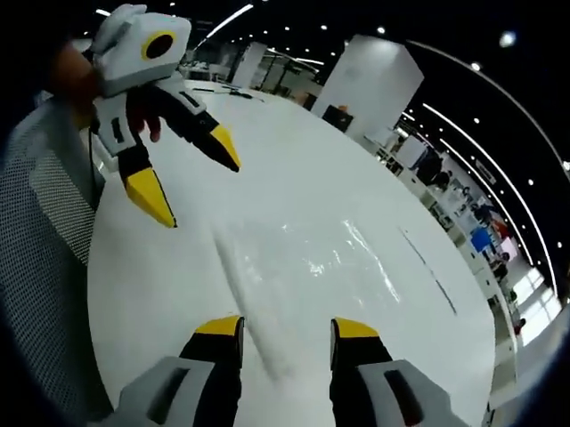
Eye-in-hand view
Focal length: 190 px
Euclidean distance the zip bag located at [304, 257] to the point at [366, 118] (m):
2.39
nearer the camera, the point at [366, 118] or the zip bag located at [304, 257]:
zip bag located at [304, 257]
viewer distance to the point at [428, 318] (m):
0.24
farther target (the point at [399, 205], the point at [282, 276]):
point at [399, 205]
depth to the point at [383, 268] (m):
0.28
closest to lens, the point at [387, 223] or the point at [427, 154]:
point at [387, 223]
